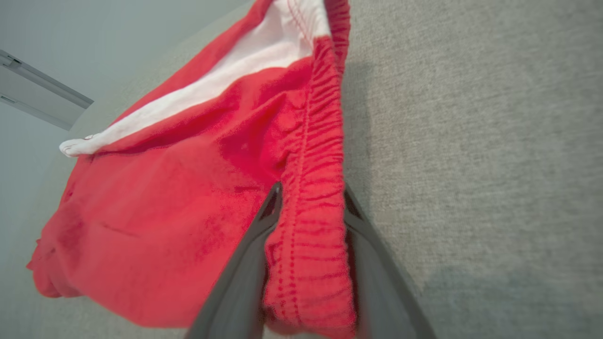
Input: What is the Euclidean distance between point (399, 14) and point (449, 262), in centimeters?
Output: They're about 12.6 centimeters apart.
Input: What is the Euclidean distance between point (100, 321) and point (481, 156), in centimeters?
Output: They're about 24.1 centimeters apart.
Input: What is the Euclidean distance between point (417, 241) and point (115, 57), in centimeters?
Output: They're about 81.3 centimeters apart.
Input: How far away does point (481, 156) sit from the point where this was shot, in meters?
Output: Roughly 0.081 meters from the viewpoint.
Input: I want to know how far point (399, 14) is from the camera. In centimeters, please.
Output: 12.4 centimeters, roughly.
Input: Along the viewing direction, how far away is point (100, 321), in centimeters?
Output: 15.2 centimeters from the camera.
